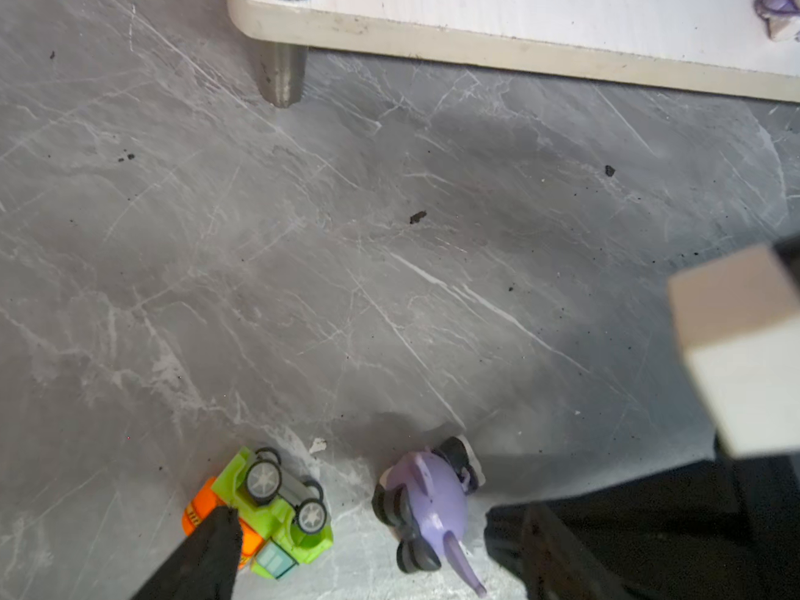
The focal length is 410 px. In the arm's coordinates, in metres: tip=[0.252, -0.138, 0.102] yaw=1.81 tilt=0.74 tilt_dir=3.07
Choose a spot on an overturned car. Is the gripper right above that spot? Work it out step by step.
Overturned car: pixel (274, 509)
Spot straight below the gripper: (321, 467)
Offset right in the image: about -0.021 m
Offset up in the image: about -0.009 m
Image right, in the arm's axes = (cos(yaw), sin(yaw)) = (cos(1.81), sin(1.81)) = (-0.237, 0.972)
Image up, in the arm's axes = (-sin(yaw), cos(yaw)) = (-0.972, -0.237)
Move = offset right * image right + offset up * image up = -0.021 * (-0.237, 0.972) + (-0.009) * (-0.972, -0.237) = (0.014, -0.018) m
New position = tip + move = (0.252, -0.138) + (0.014, -0.018) = (0.266, -0.156) m
Length of the move = sqrt(0.014^2 + (-0.018)^2) = 0.023 m
Lined up (within 0.02 m)? 0.023 >= 0.02, so no
